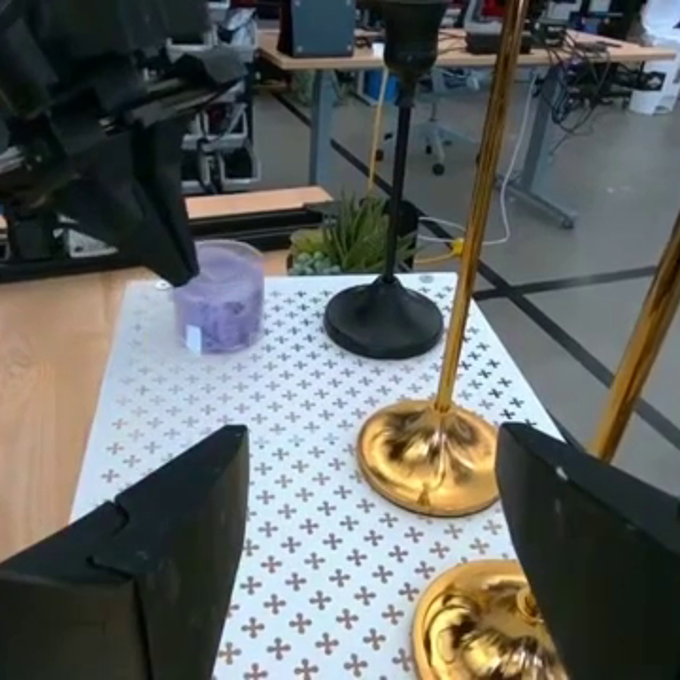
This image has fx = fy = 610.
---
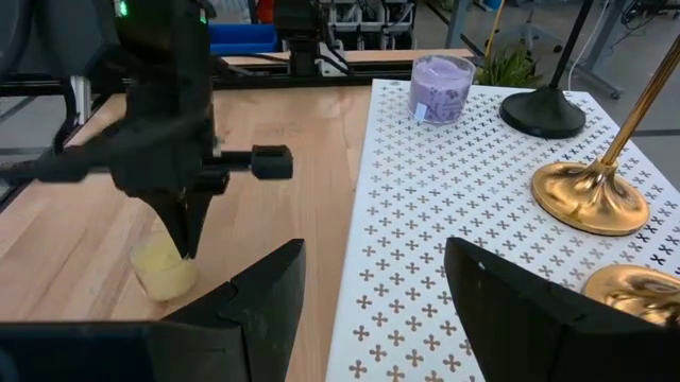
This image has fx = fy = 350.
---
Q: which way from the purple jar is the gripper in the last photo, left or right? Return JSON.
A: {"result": "left"}
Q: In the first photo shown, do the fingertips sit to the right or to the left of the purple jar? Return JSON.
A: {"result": "right"}
